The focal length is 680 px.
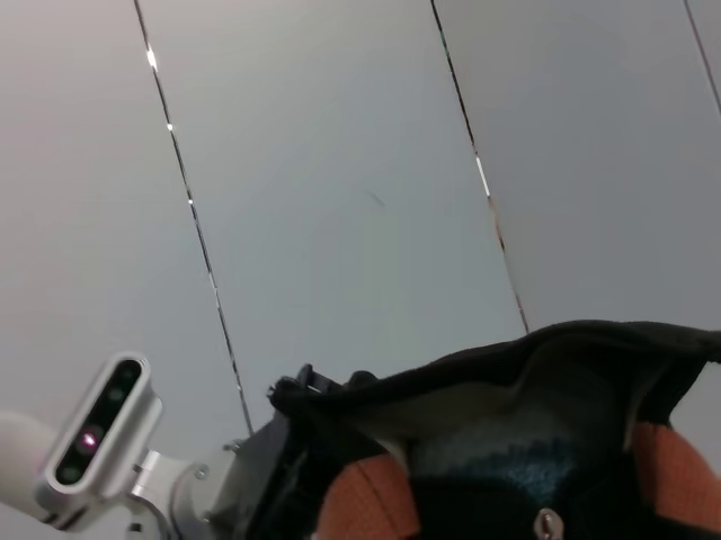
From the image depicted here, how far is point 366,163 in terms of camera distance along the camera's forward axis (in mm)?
922

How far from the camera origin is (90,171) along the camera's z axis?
0.81 meters

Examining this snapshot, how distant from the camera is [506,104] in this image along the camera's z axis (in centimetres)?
89.3

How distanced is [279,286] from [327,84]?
11.00 inches

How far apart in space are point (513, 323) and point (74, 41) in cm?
67.1

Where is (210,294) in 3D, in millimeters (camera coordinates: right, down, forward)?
(-194, 28, 840)

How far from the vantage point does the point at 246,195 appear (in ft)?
2.84

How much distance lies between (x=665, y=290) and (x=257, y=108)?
53.7cm

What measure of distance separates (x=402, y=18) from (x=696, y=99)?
1.442ft

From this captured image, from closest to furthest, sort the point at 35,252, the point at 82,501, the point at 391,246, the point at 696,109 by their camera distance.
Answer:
the point at 82,501
the point at 696,109
the point at 35,252
the point at 391,246

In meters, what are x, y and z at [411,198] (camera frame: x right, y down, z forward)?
(0.060, -0.101, 0.937)

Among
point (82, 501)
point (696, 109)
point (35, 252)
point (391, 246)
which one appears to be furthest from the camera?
point (391, 246)

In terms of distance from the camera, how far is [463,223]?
958 millimetres

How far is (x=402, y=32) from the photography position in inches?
37.71

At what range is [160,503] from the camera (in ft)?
1.27

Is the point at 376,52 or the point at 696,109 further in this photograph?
the point at 376,52

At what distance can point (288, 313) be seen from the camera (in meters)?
0.87

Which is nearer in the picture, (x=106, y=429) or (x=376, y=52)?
(x=106, y=429)

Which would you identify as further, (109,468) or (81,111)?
(81,111)

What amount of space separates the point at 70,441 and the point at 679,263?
613 mm

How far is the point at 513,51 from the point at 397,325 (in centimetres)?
38.2

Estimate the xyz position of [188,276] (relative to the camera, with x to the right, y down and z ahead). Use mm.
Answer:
(-219, 6, 834)

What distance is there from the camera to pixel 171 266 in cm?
82.9
